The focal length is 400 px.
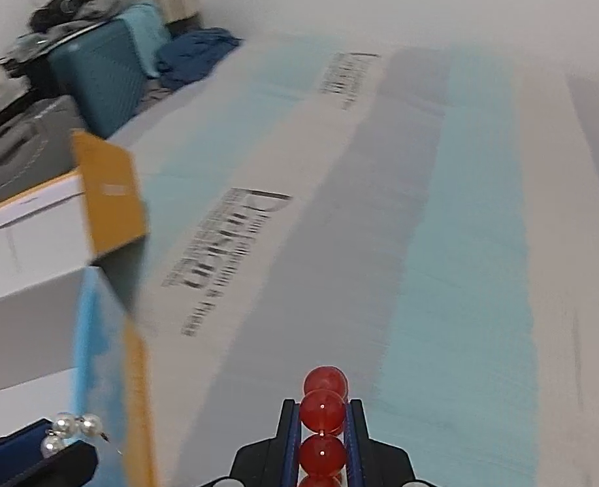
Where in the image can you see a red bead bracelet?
[323, 450]

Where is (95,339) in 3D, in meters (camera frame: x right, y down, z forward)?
(-0.159, 0.068, 0.277)

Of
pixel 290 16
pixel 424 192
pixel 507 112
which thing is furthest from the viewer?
pixel 290 16

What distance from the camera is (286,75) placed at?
928mm

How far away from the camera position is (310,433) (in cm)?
10.9

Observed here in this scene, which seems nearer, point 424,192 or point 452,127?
point 424,192

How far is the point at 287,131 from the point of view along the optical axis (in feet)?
2.41

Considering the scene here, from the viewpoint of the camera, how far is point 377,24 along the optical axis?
99.5 centimetres

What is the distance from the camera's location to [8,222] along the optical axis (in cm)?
50.2

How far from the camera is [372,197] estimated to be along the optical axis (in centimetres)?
55.0

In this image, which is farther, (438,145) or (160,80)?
(160,80)

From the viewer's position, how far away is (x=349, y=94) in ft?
2.72

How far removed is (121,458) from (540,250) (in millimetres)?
499

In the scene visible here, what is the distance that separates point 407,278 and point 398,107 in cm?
46.5

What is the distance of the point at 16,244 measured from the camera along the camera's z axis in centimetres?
50.9

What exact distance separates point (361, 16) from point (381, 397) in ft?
3.39

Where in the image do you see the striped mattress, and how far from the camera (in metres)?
[479, 254], 0.445 metres

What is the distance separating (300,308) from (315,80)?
0.66 metres

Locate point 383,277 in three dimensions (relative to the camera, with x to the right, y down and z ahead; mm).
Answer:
(91, 36, 434)
